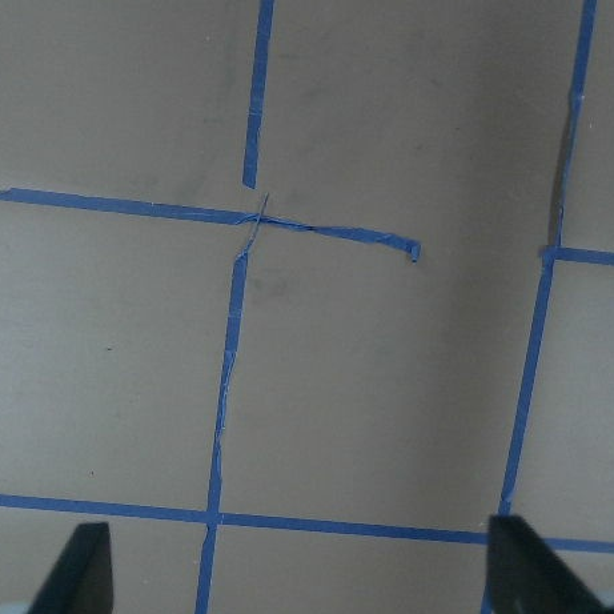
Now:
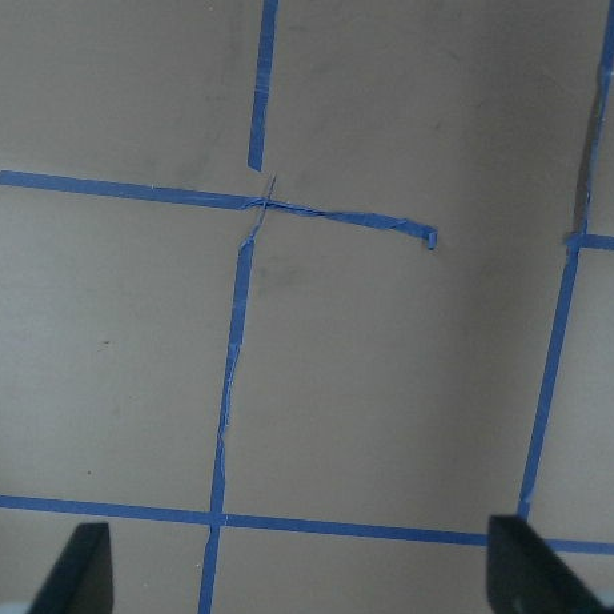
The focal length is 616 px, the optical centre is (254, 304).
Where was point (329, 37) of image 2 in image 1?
[318, 65]
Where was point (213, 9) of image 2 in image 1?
[210, 39]
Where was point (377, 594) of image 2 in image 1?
[366, 590]
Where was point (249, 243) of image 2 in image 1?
[244, 255]
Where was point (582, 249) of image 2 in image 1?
[557, 261]
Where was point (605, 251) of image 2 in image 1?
[578, 263]
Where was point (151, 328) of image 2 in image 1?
[151, 336]
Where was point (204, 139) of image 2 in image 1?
[201, 158]
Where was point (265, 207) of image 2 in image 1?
[259, 222]
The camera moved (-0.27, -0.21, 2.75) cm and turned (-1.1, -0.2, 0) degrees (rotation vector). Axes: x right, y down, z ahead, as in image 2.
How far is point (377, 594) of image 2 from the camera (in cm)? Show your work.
Same point in image 1: (366, 590)
Lens distortion: small
Without the rotation = (366, 590) rotated by (1.1, 0.2, 0) degrees = (367, 576)
Shift in y = 576 - 594 = -18 px
Pixels from centre = 576 - 304 = 272 px
Depth = (focal length × move down - pixels from centre × move ahead) / shift = (616 × (-0.21) - 272 × 2.75) / (-18) = (-129.36 - 748) / (-18) = -877.36 / (-18) = 48.7 cm
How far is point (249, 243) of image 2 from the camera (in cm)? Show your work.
Same point in image 1: (244, 255)
Lens distortion: small
Without the rotation = (244, 255) rotated by (1.1, 0.2, 0) degrees = (246, 243)
Shift in x = 246 - 249 = -3 px, too small to triangulate
Depth ≈ 44.0 cm
